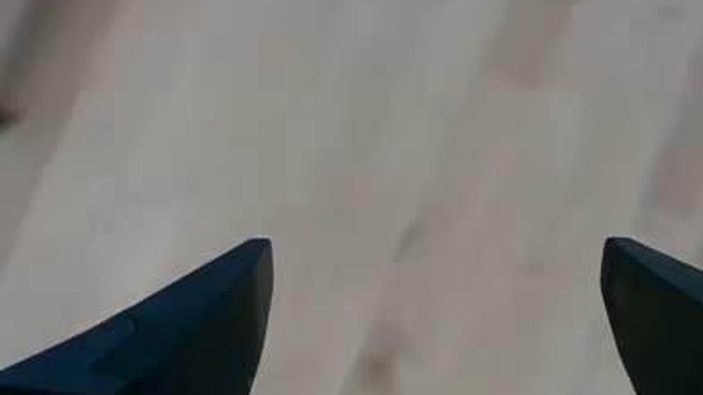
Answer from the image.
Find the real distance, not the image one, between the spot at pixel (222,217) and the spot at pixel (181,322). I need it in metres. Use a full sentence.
A string stretched from the spot at pixel (222,217) to the spot at pixel (181,322) would measure 0.32 metres.
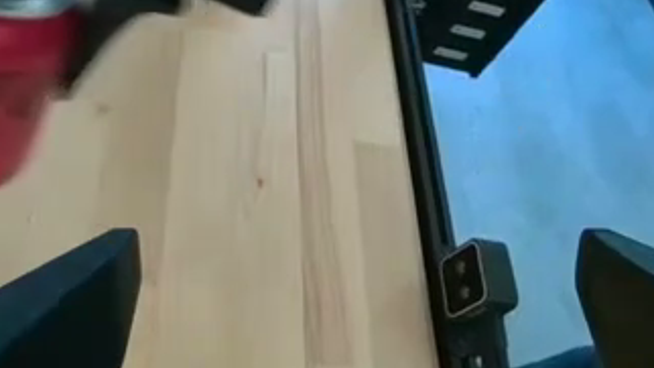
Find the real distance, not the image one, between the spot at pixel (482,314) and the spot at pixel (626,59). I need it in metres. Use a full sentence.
A string stretched from the spot at pixel (482,314) to the spot at pixel (626,59) would measure 2.12 metres.
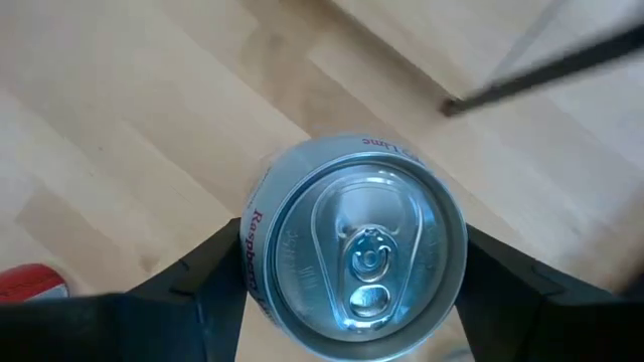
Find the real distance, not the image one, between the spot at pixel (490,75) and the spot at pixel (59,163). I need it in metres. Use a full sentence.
A string stretched from the spot at pixel (490,75) to the spot at pixel (59,163) would measure 0.37 metres.
